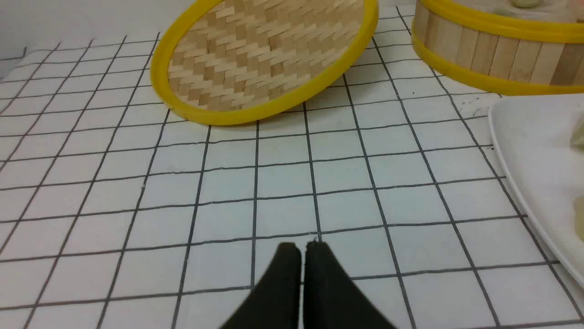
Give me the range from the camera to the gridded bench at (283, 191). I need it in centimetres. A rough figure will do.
Somewhere near 33 centimetres.
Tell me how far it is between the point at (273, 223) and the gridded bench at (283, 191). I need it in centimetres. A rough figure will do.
Looks like 3 centimetres.
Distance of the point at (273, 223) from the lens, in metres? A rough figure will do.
The depth is 0.31 metres.
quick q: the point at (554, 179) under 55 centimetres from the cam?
Yes
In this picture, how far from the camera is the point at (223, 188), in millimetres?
Roughly 339 millimetres from the viewpoint.
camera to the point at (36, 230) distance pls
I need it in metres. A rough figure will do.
Maybe 0.32 metres.
